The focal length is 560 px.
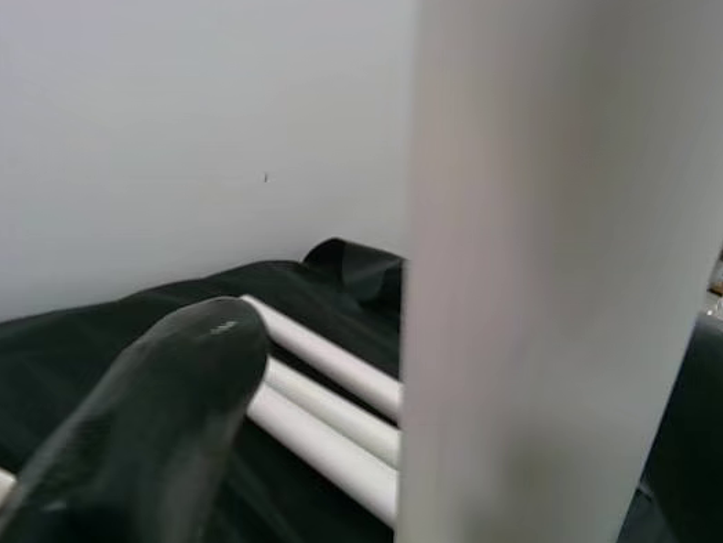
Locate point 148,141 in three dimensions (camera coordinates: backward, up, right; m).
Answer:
(-0.543, 0.124, -0.204)

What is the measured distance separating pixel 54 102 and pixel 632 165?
1.698ft

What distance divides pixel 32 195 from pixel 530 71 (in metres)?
0.523

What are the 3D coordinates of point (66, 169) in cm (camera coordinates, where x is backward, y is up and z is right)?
(-48.9, 8.8, -25.4)

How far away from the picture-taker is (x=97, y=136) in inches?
19.71

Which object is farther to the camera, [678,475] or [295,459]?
[295,459]

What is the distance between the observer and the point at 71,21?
0.450 metres

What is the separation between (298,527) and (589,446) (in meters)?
0.354

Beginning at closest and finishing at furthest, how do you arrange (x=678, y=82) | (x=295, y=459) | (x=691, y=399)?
(x=678, y=82)
(x=691, y=399)
(x=295, y=459)

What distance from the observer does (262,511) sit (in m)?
0.376

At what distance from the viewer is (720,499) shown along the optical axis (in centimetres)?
6.7

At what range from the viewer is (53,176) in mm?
481

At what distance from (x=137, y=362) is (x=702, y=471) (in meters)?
0.076

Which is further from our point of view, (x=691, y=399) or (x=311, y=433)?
(x=311, y=433)

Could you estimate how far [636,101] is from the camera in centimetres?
3.6

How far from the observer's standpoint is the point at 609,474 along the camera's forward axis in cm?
6.3

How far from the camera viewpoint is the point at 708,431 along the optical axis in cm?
6.8

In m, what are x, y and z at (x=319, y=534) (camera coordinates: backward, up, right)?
(-0.369, -0.177, -0.028)

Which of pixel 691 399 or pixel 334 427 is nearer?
pixel 691 399

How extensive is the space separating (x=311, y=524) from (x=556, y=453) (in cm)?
35.4

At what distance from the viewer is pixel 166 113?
548mm

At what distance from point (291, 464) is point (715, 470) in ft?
1.233

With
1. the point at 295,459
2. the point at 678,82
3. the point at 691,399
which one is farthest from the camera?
the point at 295,459
